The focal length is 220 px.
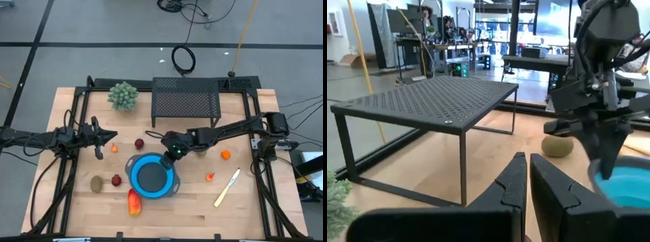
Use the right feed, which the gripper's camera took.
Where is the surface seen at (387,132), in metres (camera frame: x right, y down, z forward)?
(-1.171, 0.131, 2.644)

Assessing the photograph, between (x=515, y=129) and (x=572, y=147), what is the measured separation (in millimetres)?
190

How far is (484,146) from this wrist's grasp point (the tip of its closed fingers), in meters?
0.416

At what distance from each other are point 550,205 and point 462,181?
0.252 metres

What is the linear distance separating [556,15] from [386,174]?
103.5 centimetres

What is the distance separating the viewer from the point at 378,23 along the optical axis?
192.20 inches

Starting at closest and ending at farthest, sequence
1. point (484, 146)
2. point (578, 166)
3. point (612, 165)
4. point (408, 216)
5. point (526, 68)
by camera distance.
1. point (408, 216)
2. point (612, 165)
3. point (578, 166)
4. point (484, 146)
5. point (526, 68)

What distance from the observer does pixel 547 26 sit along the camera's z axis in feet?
3.496

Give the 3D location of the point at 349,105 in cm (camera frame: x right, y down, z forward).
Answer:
(-20.5, -2.2, 33.8)

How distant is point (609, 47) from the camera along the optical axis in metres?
0.267

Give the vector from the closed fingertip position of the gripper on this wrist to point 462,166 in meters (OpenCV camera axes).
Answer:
(-0.054, 0.041, 0.191)

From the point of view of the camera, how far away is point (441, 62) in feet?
16.032

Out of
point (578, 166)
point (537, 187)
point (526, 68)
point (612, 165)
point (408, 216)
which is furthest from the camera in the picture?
point (526, 68)

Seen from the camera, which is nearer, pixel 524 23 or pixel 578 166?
pixel 578 166

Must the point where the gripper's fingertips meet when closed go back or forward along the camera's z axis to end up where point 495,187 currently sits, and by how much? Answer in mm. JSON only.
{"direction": "back", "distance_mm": 38}

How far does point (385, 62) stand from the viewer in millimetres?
5301

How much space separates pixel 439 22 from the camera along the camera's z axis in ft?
14.211

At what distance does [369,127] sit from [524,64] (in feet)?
7.645

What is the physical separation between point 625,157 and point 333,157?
2.465m

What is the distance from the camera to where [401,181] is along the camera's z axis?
38.8 cm

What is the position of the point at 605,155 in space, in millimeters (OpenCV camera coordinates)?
(157, 46, 278)

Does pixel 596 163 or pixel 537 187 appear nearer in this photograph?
pixel 537 187

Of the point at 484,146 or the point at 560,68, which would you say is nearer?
the point at 484,146

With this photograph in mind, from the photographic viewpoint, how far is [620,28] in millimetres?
248

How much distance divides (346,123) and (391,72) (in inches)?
227.70

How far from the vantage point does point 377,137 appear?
2.531 metres

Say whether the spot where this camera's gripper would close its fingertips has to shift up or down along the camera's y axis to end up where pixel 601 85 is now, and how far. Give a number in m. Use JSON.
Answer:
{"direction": "up", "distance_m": 0.068}
